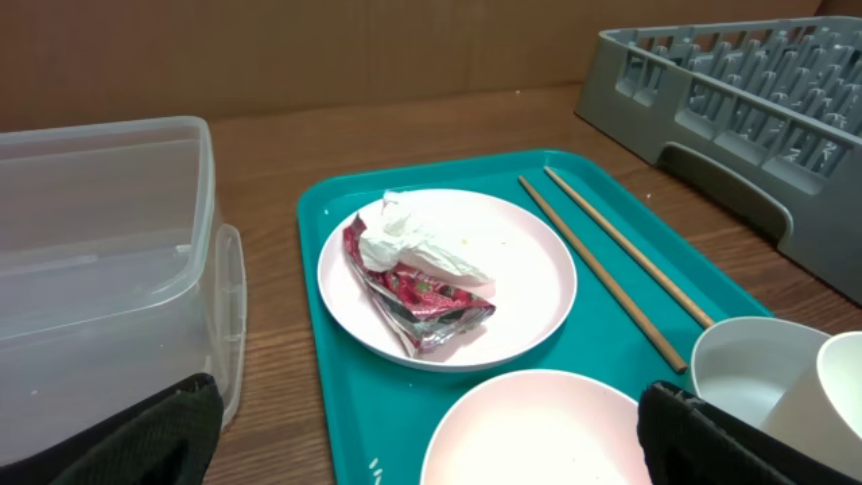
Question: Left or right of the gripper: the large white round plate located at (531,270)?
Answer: right

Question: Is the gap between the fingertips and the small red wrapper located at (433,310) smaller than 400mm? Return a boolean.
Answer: true

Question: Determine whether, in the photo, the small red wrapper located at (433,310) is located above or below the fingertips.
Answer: above

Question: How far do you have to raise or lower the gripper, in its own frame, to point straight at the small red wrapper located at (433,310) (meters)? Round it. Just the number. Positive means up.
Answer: -0.08

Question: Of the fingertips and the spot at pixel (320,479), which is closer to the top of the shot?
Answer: the fingertips

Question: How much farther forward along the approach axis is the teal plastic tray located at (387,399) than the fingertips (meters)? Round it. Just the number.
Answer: 0.12

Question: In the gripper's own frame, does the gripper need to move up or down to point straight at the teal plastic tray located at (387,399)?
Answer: down

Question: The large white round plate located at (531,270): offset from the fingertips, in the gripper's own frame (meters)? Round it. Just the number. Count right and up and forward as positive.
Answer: 0.08, -0.09, 0.22

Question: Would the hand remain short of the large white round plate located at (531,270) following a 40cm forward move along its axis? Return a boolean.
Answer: false

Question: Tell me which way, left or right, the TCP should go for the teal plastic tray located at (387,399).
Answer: left

